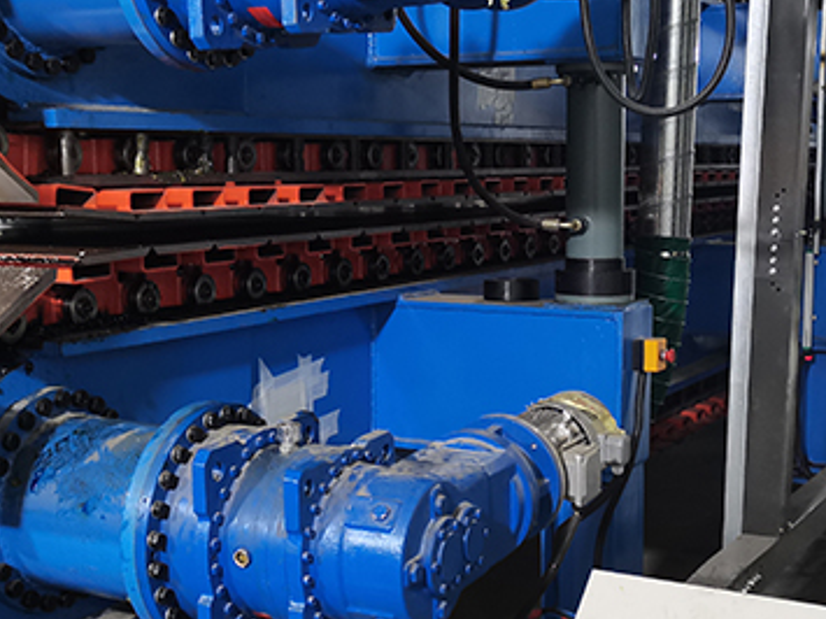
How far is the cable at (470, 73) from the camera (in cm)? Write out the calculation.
Edges: (397, 11), (563, 85)
Physical size ≈ 43.2 cm
Apparent size = √((563 - 397)² + (85 - 11)²) = 182 px
Focal length ≈ 1400 px
Depth = focal length · physical size / apparent size = 1400 · 43.2 / 182 = 332.3 cm
